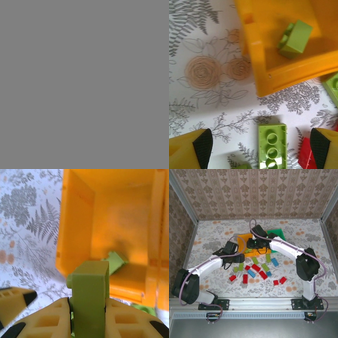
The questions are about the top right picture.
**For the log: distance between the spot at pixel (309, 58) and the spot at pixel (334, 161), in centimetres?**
9.5

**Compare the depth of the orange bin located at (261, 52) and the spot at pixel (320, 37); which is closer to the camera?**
orange bin located at (261, 52)

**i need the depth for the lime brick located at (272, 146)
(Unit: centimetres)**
15.5

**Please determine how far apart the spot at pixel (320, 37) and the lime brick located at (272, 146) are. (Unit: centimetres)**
15.0

